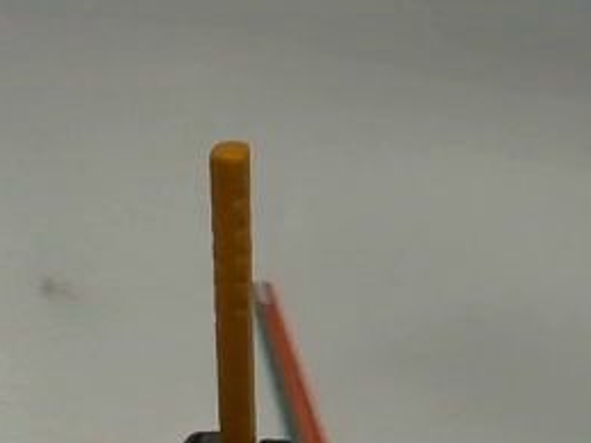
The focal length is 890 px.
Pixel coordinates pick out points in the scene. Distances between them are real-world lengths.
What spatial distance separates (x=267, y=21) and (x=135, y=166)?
0.143 metres

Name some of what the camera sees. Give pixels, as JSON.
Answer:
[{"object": "orange chopstick-like stick", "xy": [232, 285]}]

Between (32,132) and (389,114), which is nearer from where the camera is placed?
(32,132)

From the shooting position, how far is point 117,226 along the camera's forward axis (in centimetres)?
48.6

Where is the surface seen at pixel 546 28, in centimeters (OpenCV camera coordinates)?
(18.2, -13.8, 67.6)

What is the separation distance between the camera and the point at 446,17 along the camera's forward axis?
645mm

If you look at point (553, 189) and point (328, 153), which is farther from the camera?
point (553, 189)

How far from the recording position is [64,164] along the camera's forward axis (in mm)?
492

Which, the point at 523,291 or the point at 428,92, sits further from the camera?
the point at 428,92

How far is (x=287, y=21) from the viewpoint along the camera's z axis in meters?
0.592

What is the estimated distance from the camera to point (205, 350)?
47.2 cm

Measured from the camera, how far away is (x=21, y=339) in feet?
1.443

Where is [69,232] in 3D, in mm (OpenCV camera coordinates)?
(-120, 7, 474)

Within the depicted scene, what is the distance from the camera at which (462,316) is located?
539 mm

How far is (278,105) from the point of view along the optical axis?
0.560m

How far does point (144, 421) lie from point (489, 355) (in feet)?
0.706

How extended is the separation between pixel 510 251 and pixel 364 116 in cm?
12.6

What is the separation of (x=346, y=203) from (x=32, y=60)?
0.649 feet
